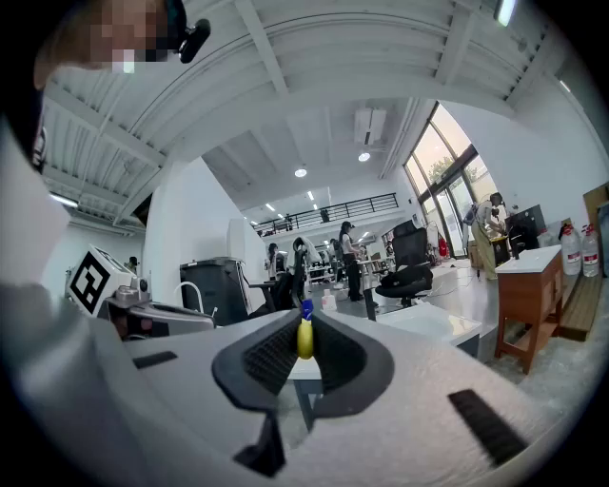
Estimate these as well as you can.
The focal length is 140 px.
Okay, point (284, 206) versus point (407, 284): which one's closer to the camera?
point (407, 284)
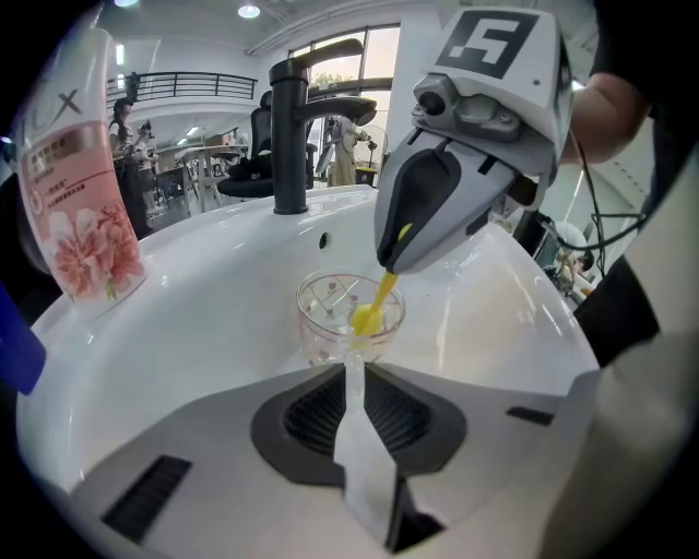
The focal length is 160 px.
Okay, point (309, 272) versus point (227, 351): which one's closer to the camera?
point (227, 351)
